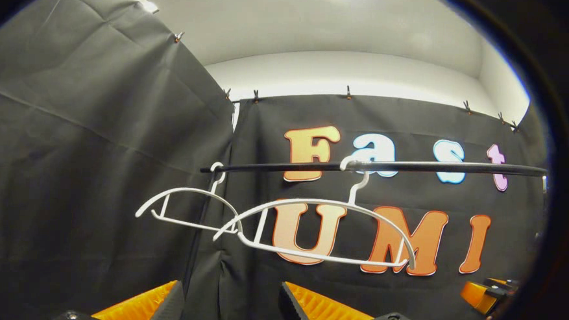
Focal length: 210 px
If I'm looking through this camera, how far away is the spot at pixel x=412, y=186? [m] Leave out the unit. 0.743
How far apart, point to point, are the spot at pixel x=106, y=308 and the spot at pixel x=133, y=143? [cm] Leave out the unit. 60.2
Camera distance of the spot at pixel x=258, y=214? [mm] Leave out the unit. 933
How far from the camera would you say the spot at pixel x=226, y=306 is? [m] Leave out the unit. 0.723
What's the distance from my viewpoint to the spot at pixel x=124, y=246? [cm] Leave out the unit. 41.4
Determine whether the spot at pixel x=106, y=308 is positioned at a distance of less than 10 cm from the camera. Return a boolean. False
